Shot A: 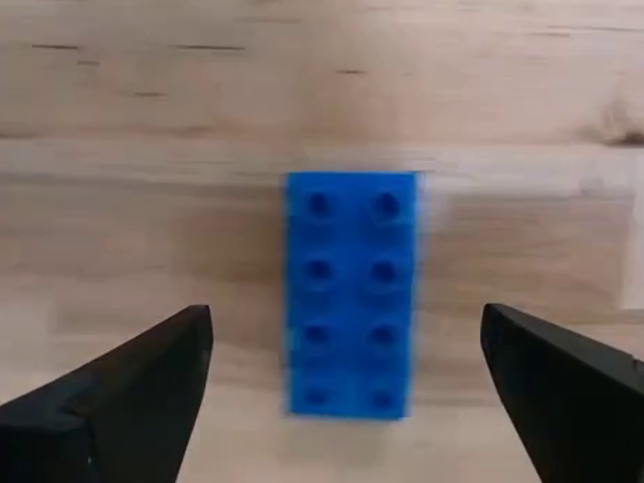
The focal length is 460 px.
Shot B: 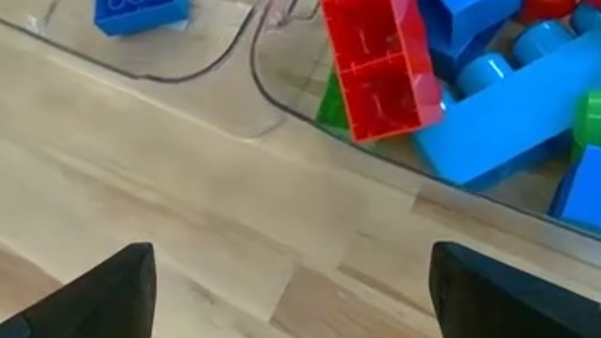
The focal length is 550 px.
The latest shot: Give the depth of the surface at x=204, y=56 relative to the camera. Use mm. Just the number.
372
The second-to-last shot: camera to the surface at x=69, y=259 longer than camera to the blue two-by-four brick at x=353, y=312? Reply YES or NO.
YES.
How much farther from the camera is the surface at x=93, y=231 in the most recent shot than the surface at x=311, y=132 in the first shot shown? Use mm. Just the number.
220
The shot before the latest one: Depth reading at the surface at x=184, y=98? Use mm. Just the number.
133
